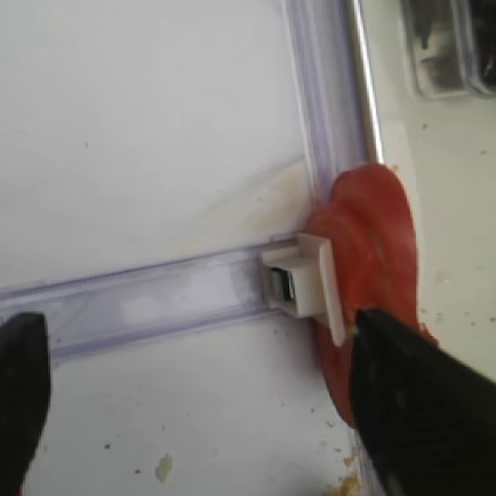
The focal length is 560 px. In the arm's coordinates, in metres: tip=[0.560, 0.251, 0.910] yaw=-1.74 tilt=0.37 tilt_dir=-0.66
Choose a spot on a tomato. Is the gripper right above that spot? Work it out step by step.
Tomato: at (368, 271)
Spot straight below the gripper: (145, 267)
Error right in the picture ≈ 0.077 m
Error up in the picture ≈ 0.004 m
Picture right, in the arm's axes = (cos(yaw), sin(yaw)) = (cos(-1.74), sin(-1.74)) = (-0.168, -0.986)
Picture up, in the arm's axes = (-sin(yaw), cos(yaw)) = (0.986, -0.168)
Move = error right · picture right + error up · picture up = 0.077 · (-0.168, -0.986) + 0.004 · (0.986, -0.168) = (-0.009, -0.077) m
Goal = tip + move = (0.560, 0.251) + (-0.009, -0.077) = (0.551, 0.174) m
Distance to move = √((-0.009)² + (-0.077)²) = 0.078 m
Lined up (within 0.02 m)? 0.078 ≥ 0.02, so no
